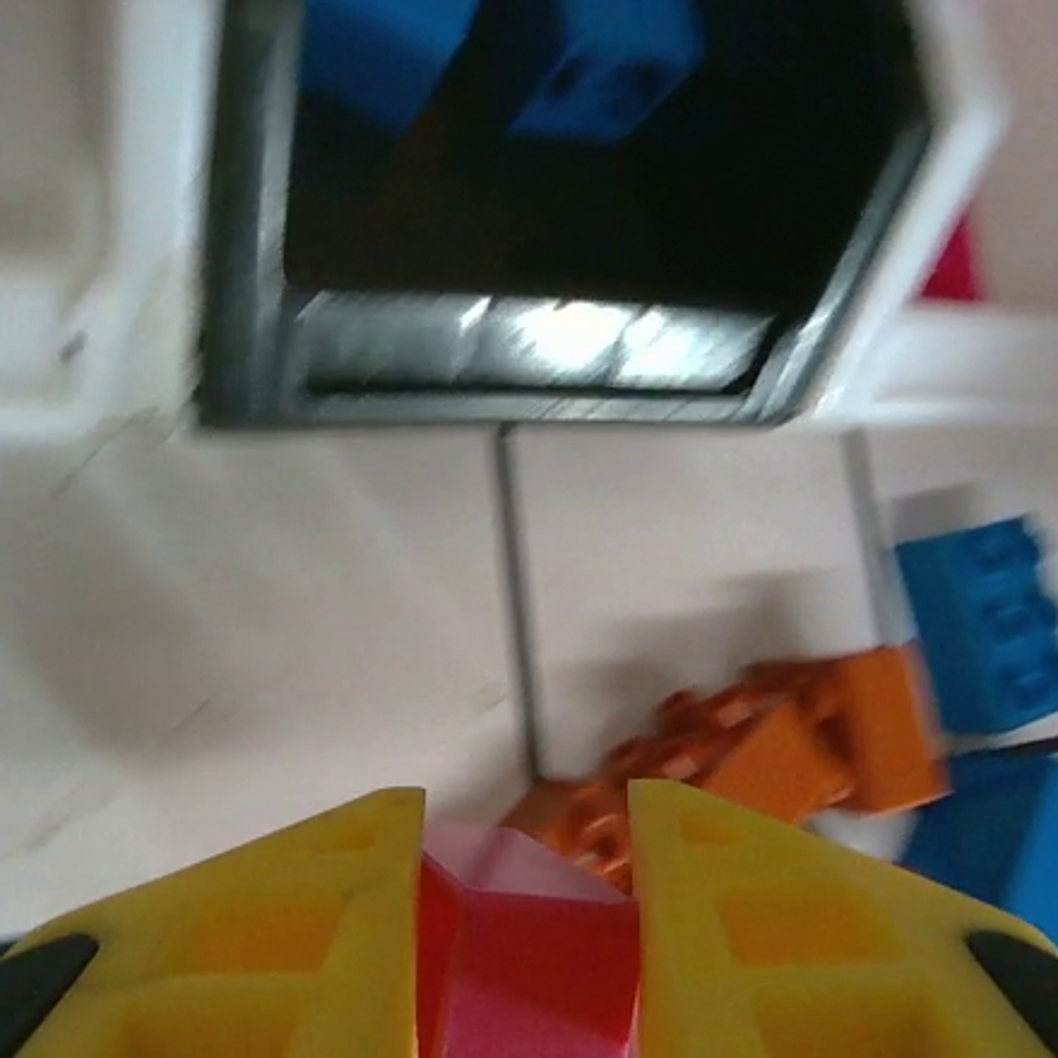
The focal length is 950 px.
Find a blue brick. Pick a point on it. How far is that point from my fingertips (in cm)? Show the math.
Where the fingertips would meet: at (517, 832), depth ≈ 9.4 cm
Blue brick: at (984, 611), depth ≈ 22.3 cm
Forward = object depth - fingertip depth = 22.3 - 9.4 = 12.9 cm
Right of the fingertips ≈ 11.2 cm
Down from the fingertips ≈ -0.5 cm
Total distance = sqrt(forward^2 + right^2 + down^2) = sqrt(12.9^2 + 11.2^2 + (-0.5)^2) = 17.1 cm
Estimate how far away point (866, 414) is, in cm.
20.2
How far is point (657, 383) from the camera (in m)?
0.180
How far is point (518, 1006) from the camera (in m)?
0.080
